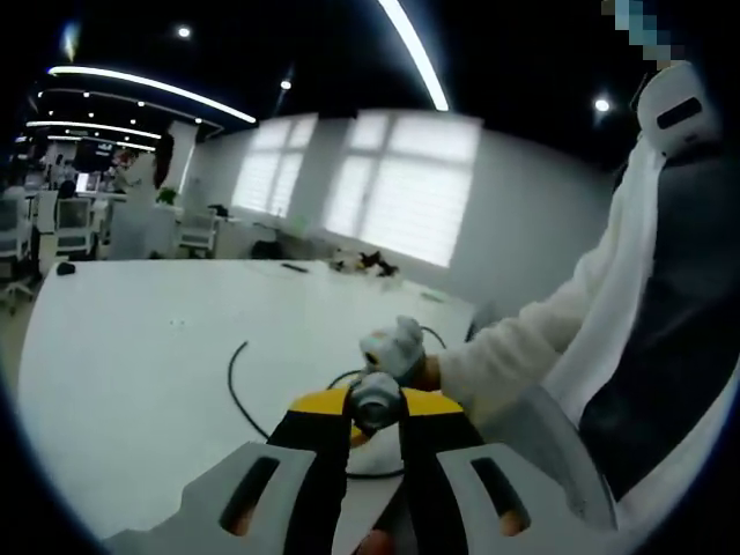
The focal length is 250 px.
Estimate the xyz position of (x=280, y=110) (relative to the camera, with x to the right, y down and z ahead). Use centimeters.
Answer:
(-158.3, -288.0, 320.8)

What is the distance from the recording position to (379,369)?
0.301m

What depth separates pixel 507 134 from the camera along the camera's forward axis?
1983 mm

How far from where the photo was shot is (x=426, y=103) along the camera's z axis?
2.312 metres

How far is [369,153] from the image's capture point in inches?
104.98

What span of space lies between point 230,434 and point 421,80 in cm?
325.5

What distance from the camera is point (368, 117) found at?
8.628 ft

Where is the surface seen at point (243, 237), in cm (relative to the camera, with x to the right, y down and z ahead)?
(-104.1, -33.8, 174.3)

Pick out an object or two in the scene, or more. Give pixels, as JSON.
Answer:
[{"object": "small grey round cable gland", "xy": [376, 397]}]

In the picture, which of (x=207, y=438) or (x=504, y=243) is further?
(x=504, y=243)

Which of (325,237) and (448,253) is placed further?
(325,237)

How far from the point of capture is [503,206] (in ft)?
6.913

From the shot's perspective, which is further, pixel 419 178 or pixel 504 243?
pixel 419 178

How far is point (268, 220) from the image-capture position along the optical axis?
334.3 centimetres

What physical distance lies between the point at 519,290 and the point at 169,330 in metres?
2.552

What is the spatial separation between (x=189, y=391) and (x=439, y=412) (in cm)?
43.8

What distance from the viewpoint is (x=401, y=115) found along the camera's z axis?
8.048ft

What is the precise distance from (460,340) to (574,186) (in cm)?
218.9
